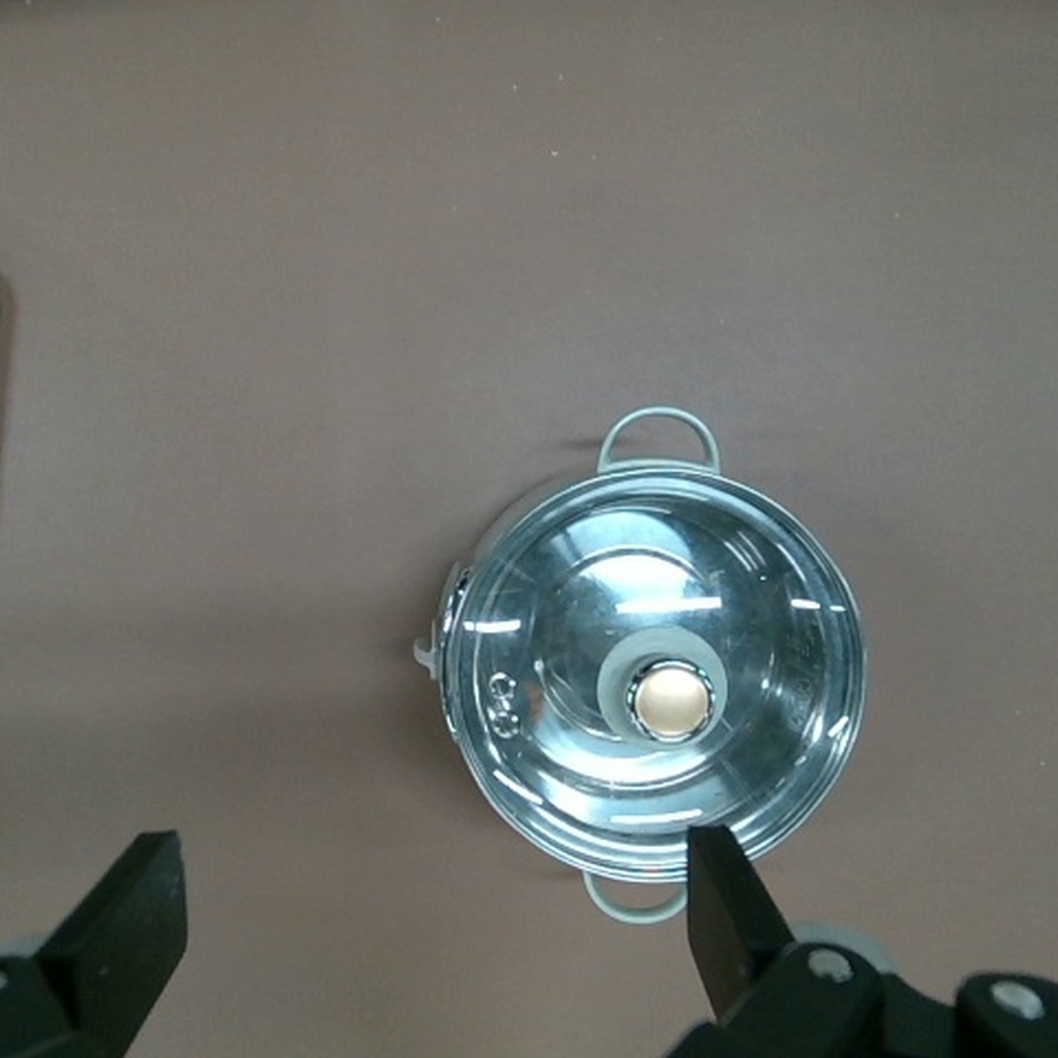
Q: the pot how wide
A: 244 mm
